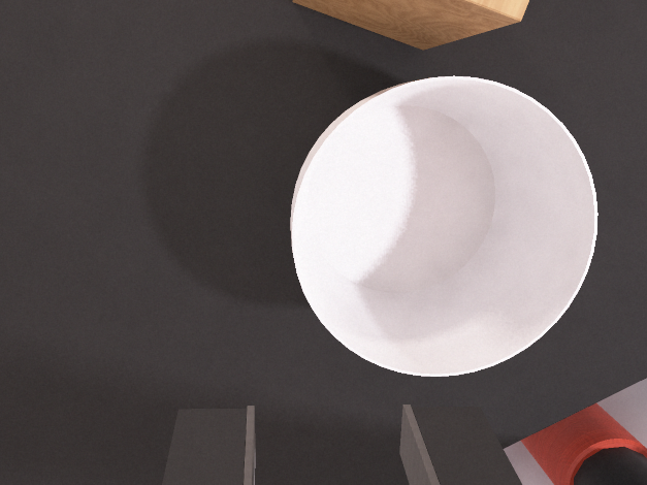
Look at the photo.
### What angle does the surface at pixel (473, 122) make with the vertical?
15 degrees.

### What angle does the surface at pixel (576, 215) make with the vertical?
2 degrees.

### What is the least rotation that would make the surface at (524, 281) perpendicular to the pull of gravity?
84 degrees.

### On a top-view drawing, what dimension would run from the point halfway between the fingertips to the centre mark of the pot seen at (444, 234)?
11.6 cm.

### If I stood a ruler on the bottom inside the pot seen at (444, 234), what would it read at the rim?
13.8 cm.

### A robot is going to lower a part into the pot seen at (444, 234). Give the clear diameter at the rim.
20.0 cm.

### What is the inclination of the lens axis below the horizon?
77 degrees.

